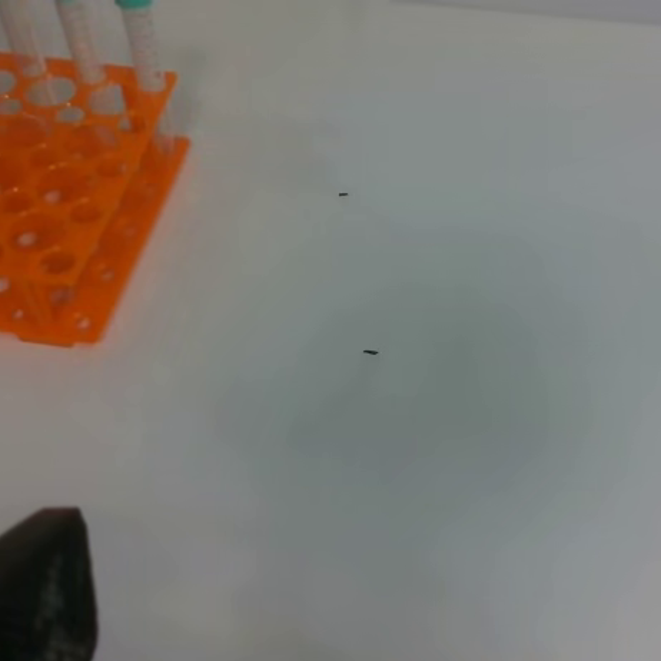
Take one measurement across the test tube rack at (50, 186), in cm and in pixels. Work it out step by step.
True size ≈ 15.8 cm
Opposite edges: (32, 341), (64, 61)
Size in the image = √((64 - 32)² + (341 - 61)²) = 282 px
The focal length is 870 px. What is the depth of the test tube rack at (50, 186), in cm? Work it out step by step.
Distance = focal length · true size / size in the image = 870 · 15.8 / 282 = 48.7 cm
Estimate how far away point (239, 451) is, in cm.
42.6
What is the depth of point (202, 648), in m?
0.366
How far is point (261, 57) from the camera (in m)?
0.630
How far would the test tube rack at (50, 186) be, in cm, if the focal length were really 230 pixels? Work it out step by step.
Distance = focal length · true size / size in the image = 230 · 15.8 / 282 = 12.9 cm
